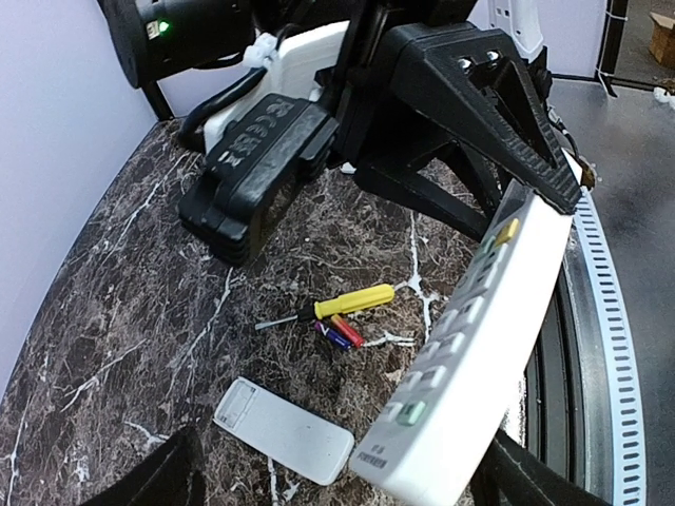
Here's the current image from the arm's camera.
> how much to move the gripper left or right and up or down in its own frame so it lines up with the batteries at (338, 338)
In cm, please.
Right 0.5cm / down 12.8cm
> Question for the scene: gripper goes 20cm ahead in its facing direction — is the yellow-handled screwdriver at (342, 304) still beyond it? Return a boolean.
True
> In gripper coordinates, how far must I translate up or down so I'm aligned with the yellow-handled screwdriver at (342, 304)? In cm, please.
Down 10.5cm
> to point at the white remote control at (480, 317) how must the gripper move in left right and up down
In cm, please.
Right 3.8cm / up 3.4cm
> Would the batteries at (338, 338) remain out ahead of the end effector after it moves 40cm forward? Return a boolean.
False
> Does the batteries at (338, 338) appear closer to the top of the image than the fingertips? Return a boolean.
True
